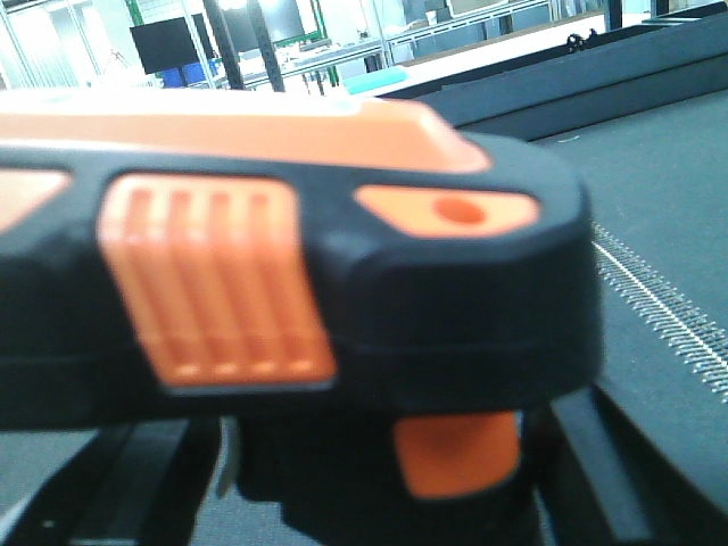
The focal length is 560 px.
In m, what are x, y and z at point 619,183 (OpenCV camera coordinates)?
(0.222, -0.062, 0.487)

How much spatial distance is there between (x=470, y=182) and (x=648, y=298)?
30.3cm

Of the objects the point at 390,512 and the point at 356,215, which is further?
the point at 390,512

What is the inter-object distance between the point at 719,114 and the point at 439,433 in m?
0.652

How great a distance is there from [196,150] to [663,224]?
40.9 centimetres

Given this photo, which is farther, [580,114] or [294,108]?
[580,114]

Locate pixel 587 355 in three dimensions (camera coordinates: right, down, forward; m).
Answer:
(0.025, 0.011, 0.062)

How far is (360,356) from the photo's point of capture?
0.185ft

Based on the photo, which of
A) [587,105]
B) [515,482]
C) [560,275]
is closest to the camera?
[560,275]

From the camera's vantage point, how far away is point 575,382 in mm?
82

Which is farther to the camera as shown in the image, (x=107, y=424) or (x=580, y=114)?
(x=580, y=114)

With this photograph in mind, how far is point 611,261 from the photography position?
0.370m

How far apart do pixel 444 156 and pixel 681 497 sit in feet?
0.184

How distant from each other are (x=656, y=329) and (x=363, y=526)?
10.32 inches

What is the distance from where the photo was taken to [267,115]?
69mm

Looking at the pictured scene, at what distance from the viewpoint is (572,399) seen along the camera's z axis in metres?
0.099

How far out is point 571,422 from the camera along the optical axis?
0.313ft

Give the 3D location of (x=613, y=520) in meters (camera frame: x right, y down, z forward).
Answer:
(0.037, 0.039, 0.083)

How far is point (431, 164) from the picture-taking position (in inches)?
2.51

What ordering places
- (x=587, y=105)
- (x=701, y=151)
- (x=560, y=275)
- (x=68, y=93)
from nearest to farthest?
1. (x=560, y=275)
2. (x=68, y=93)
3. (x=701, y=151)
4. (x=587, y=105)

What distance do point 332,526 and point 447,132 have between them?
61 millimetres

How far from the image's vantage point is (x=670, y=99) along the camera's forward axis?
0.669m

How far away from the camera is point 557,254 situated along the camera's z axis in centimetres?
5.5
